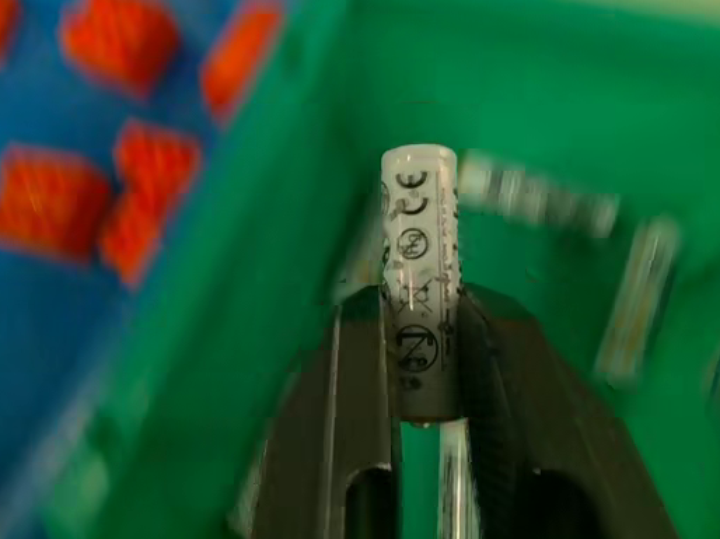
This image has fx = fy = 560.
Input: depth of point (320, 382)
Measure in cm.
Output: 6.9 cm
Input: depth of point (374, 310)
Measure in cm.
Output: 8.3 cm
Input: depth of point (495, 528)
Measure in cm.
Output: 6.7 cm
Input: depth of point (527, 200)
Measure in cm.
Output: 18.3 cm
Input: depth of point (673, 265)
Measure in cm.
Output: 17.4 cm
